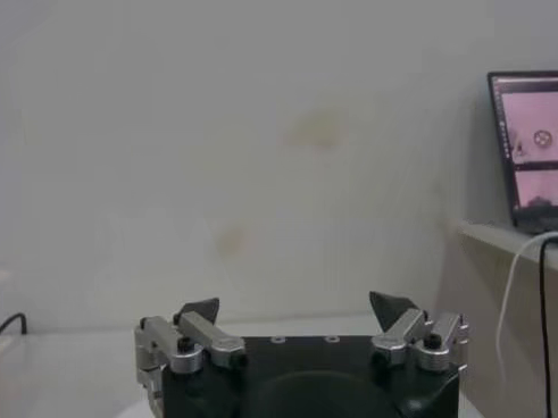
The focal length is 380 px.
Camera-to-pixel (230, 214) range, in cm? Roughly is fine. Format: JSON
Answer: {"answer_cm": 62}
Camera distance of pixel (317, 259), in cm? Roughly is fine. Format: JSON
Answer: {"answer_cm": 64}
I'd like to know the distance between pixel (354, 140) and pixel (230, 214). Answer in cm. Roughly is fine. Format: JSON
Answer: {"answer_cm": 24}
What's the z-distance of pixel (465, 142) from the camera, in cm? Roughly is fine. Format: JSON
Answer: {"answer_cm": 64}
